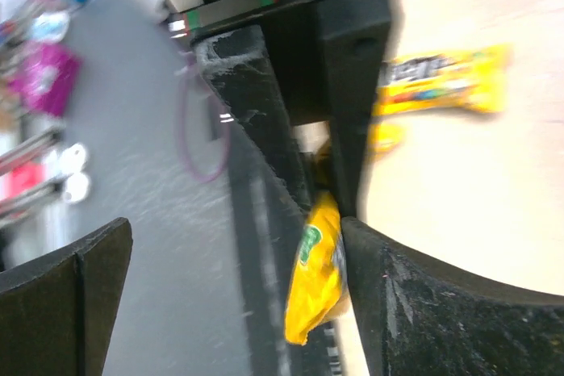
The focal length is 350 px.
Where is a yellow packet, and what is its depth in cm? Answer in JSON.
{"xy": [444, 77], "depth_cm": 31.7}
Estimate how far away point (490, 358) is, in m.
0.062
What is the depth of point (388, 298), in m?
0.101
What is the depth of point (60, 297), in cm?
8.9
